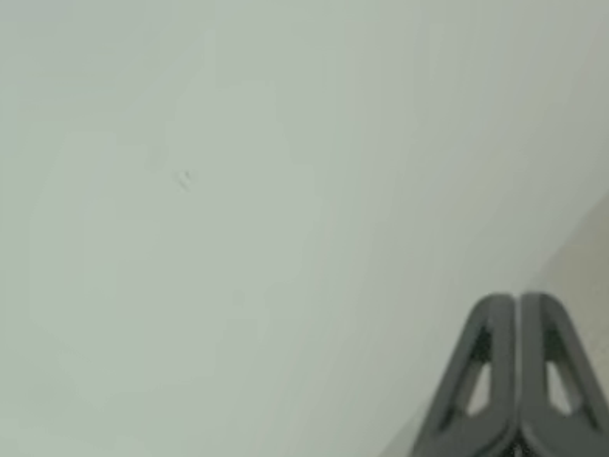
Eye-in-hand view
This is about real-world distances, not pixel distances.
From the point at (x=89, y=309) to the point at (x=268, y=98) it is 0.34 m.
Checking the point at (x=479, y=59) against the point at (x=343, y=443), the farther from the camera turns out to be the point at (x=343, y=443).
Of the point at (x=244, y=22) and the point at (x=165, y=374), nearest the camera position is the point at (x=244, y=22).
